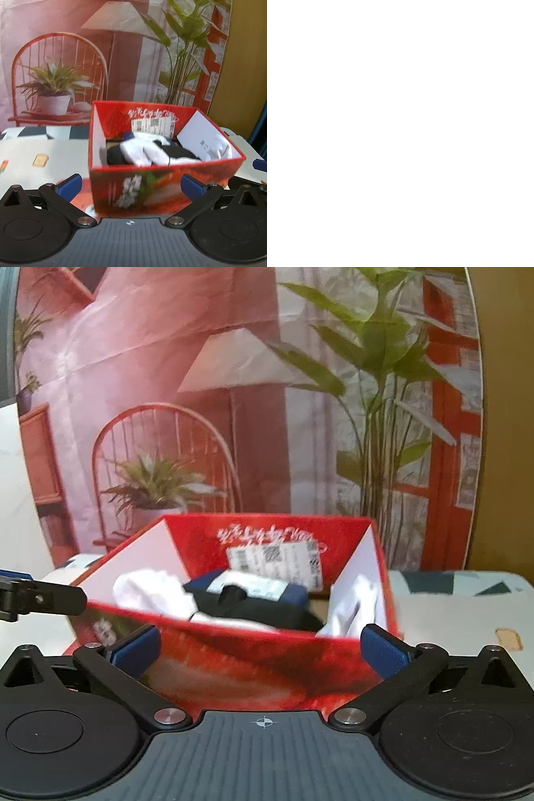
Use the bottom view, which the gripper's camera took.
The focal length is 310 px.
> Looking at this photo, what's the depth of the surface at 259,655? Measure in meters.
About 0.21 meters from the camera.
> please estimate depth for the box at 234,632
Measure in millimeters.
211 millimeters from the camera.
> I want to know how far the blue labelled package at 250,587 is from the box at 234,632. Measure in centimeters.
Close to 19 centimeters.
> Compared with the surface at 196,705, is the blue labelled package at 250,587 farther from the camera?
Yes
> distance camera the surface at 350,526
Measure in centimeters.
About 40 centimeters from the camera.
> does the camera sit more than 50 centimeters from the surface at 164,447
Yes
